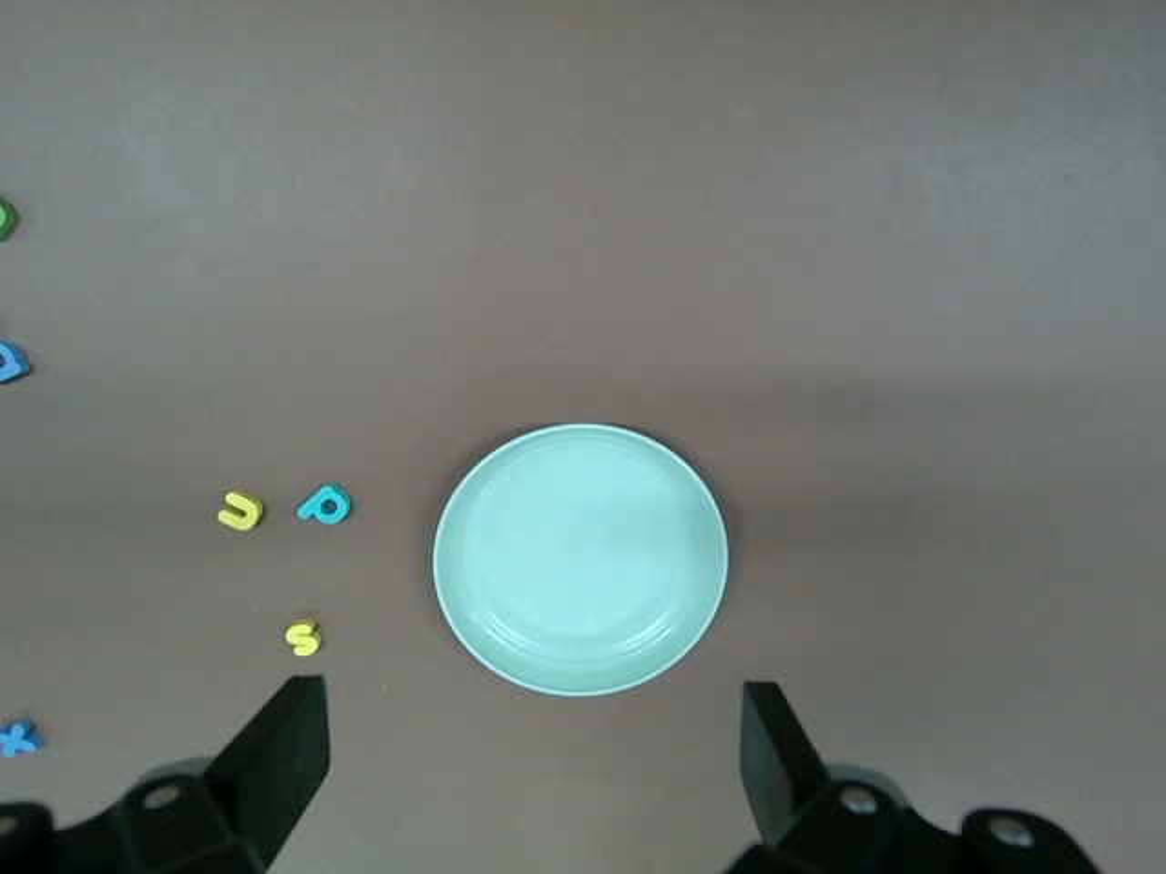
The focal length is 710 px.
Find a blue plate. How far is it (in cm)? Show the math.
Pixel: (580, 550)
Endpoints: (434, 559), (727, 559)
Span in the image = 727 - 434 = 293 px
True span: about 19.7 cm
Depth = focal length * true span / span in the image = 710 * 19.7 / 293 = 47.7 cm
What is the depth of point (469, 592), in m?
0.491
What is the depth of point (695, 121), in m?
0.429
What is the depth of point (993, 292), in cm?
46.0
